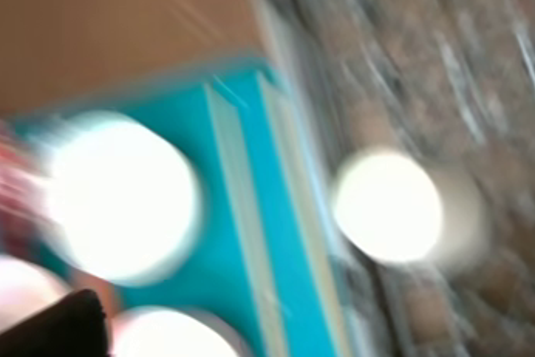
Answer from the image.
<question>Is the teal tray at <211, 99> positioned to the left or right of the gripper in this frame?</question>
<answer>Left.</answer>
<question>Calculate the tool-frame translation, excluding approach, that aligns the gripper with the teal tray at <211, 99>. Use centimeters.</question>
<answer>Left by 10.1 centimeters, down by 7.1 centimeters.</answer>
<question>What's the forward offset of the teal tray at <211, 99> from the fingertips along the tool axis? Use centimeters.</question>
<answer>Approximately 30.8 centimeters.</answer>
